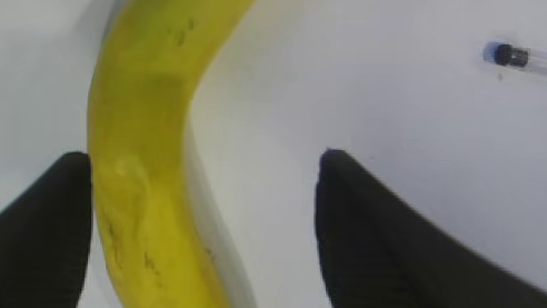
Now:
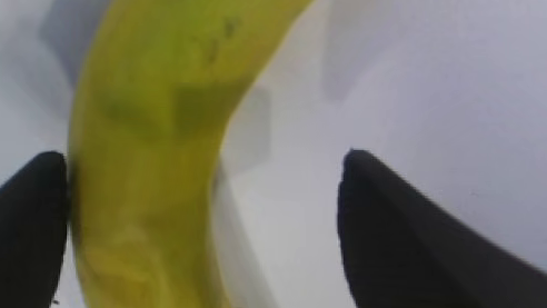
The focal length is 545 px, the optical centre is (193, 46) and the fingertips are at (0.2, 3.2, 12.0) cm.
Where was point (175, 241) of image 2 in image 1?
[158, 165]
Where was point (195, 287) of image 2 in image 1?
[170, 196]
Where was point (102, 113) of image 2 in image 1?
[111, 74]
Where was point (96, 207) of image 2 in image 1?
[105, 137]
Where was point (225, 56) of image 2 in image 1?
[189, 41]
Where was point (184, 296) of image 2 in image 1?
[163, 203]
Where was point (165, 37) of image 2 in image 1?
[151, 26]
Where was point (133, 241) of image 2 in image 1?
[130, 163]
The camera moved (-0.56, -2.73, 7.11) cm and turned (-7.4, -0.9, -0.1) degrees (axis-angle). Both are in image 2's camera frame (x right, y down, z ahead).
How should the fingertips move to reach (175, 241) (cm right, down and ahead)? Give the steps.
Match in image 1: (158, 165)
Lens distortion: small
Without the rotation = (158, 165) rotated by (7.4, 0.9, 0.1) degrees = (167, 93)
Parallax in y = 93 - 241 = -148 px
Pixels from centre = 93 - 46 = 47 px
Depth = (focal length * move down - pixels from centre * move ahead) / parallax = (545 * (-2.73) - 47 * 7.11) / (-148) = (-1487.85 - 334.17) / (-148) = -1822.02 / (-148) = 12.3 cm
Right of the camera = (x - centre x) * depth / focal length = (175 - 193) * 12.3 / 545 = -0.4 cm
Down from the camera = (y - centre y) * depth / focal length = (241 - 46) * 12.3 / 545 = 4.4 cm
Offset = (right, down, depth) - fingertips = (-0.4, 4.4, 12.3) - (0.2, 3.2, 12.0) = (-0.6, 1.2, 0.3) cm
Is that point where the fingertips would close? maybe
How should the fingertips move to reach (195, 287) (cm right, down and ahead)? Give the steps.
Match in image 1: (170, 196)
Lens distortion: small
Without the rotation = (170, 196) rotated by (7.4, 0.9, 0.1) degrees = (179, 122)
Parallax in y = 122 - 287 = -165 px
Pixels from centre = 122 - 46 = 76 px
Depth = (focal length * move down - pixels from centre * move ahead) / parallax = (545 * (-2.73) - 76 * 7.11) / (-165) = (-1487.85 - 540.36) / (-165) = -2028.21 / (-165) = 12.3 cm
Right of the camera = (x - centre x) * depth / focal length = (195 - 193) * 12.3 / 545 = 0.0 cm
Down from the camera = (y - centre y) * depth / focal length = (287 - 46) * 12.3 / 545 = 5.4 cm
Offset = (right, down, depth) - fingertips = (0.0, 5.4, 12.3) - (0.2, 3.2, 12.0) = (-0.2, 2.2, 0.3) cm
Is that point where the fingertips would close? no
